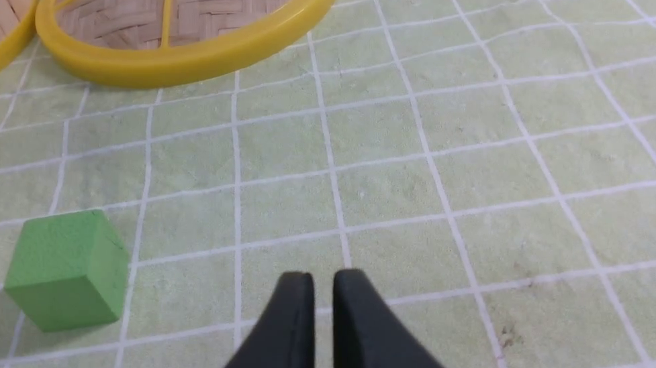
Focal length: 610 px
The real-world width of the green cube at x=66, y=279 is close to 5.2 cm.
The green cube at x=66, y=279 lies at roughly 24.1 cm from the camera.
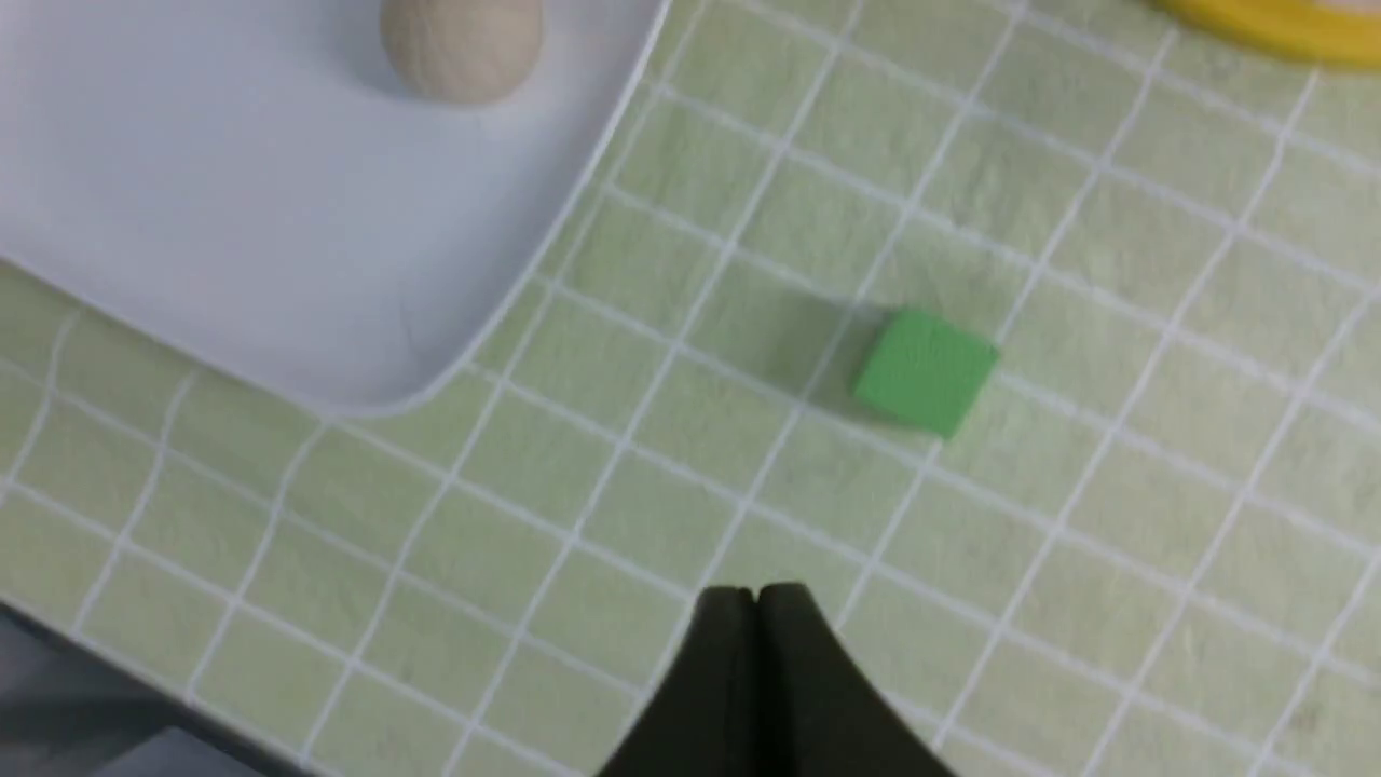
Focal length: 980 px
The green cube at x=928, y=368 lies at roughly 30.8 cm from the camera.
